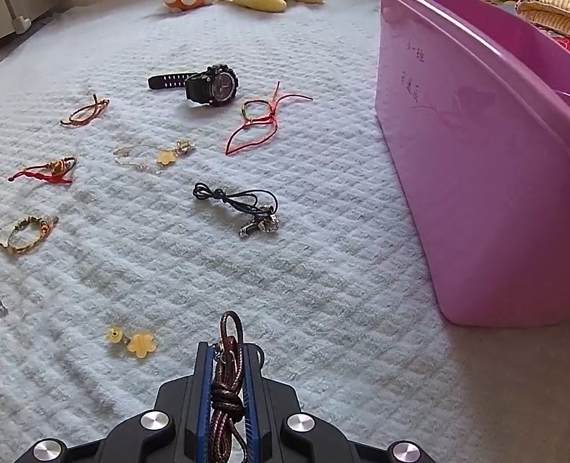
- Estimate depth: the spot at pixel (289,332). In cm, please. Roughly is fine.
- Relative to the camera, the spot at pixel (289,332) sits at a depth of 23 centimetres.
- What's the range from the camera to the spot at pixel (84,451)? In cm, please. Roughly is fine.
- From the lens, the spot at pixel (84,451) is about 6 centimetres away.
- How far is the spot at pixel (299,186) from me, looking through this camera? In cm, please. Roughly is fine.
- The camera is separated from the spot at pixel (299,186) by 32 centimetres.
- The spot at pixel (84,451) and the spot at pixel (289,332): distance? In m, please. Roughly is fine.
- From the spot at pixel (84,451) to the spot at pixel (289,332) it is 0.18 metres.
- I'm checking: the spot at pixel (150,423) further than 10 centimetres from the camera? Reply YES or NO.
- NO.
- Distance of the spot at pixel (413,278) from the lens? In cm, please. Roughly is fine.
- Along the camera's viewing axis, the spot at pixel (413,278) is 26 centimetres out.
